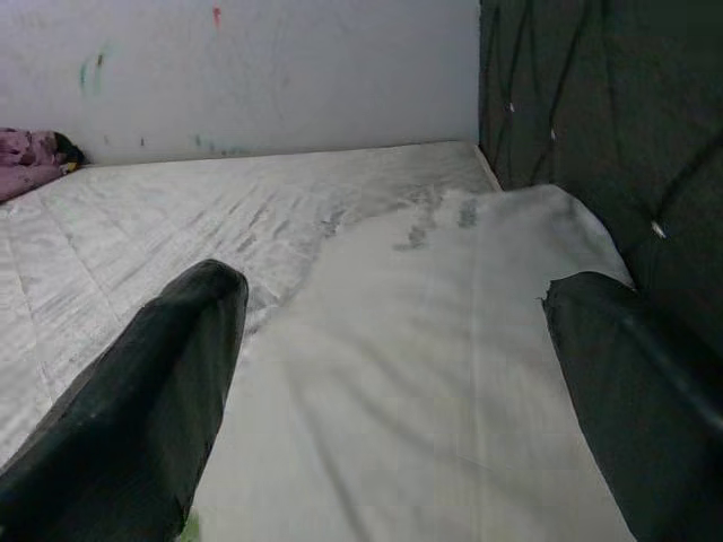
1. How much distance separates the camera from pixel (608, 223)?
44.7 cm
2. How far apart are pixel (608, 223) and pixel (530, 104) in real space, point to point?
34.9 cm
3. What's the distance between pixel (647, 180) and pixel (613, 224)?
7.4 cm
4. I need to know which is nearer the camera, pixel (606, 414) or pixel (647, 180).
pixel (606, 414)
